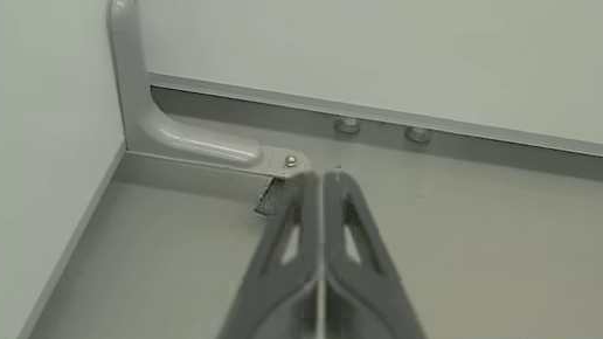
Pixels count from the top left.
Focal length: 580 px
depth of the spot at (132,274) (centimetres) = 61.4
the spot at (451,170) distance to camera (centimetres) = 79.0
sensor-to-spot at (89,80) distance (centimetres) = 51.0
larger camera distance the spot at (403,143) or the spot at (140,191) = spot at (403,143)
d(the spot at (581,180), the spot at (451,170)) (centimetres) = 18.9
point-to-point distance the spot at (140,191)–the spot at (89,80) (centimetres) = 21.7
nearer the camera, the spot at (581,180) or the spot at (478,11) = spot at (478,11)
